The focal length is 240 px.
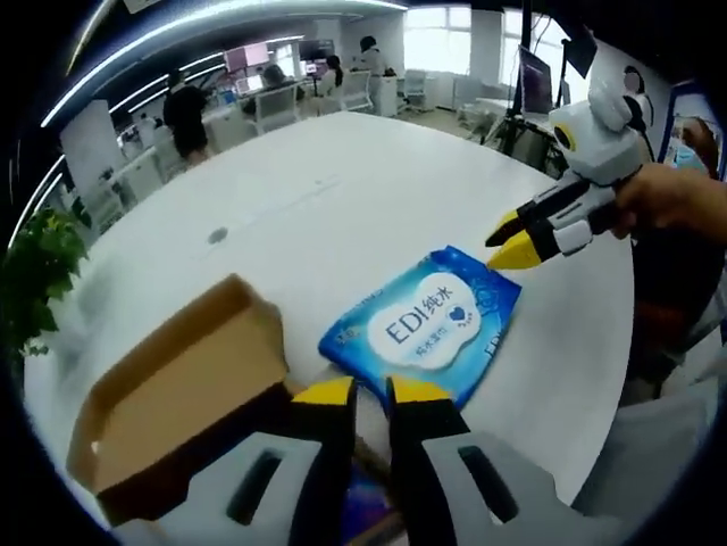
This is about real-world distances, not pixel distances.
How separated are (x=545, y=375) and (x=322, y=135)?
784 mm

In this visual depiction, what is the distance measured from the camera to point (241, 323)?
0.740 ft

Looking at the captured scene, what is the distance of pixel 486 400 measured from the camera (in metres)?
0.18

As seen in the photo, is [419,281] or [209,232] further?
[209,232]

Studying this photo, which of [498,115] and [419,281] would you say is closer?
[419,281]

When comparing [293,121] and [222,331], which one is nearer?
[222,331]

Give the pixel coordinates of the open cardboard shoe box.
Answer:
(170, 398)

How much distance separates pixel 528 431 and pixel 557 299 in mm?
171

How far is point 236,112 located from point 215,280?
277.2cm

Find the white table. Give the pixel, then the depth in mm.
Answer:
[329, 193], 405 mm

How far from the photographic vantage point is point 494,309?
0.667 feet

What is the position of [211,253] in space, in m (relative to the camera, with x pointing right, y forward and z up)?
(-0.256, 0.321, 0.029)

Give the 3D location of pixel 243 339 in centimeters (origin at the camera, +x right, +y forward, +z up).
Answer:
(-13.3, 21.5, -7.0)

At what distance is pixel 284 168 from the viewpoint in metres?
0.50

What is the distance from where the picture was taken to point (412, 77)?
3303mm

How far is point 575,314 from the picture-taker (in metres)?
0.22

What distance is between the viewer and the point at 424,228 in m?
0.33

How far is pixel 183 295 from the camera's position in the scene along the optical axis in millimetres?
266

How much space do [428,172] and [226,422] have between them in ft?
1.63

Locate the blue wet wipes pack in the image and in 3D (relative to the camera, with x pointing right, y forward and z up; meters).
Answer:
(425, 327), at (0.044, 0.193, -0.046)
